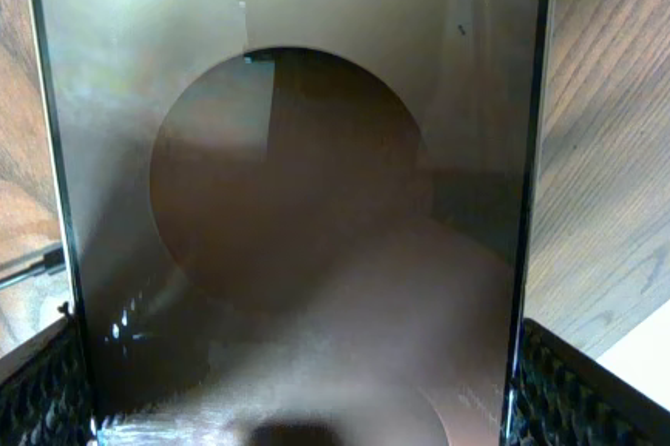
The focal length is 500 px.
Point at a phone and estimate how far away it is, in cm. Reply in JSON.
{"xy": [292, 34], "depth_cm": 7.6}
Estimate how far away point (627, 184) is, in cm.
33.9
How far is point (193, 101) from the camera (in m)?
0.079
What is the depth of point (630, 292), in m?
0.520
